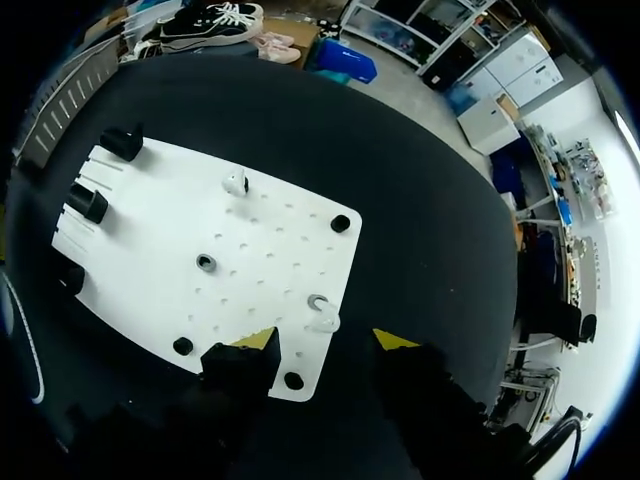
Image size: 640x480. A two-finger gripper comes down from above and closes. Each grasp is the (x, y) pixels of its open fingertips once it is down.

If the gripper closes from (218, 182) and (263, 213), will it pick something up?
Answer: Yes

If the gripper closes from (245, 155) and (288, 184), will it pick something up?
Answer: No

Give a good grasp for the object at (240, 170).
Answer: [[211, 203], [262, 192]]

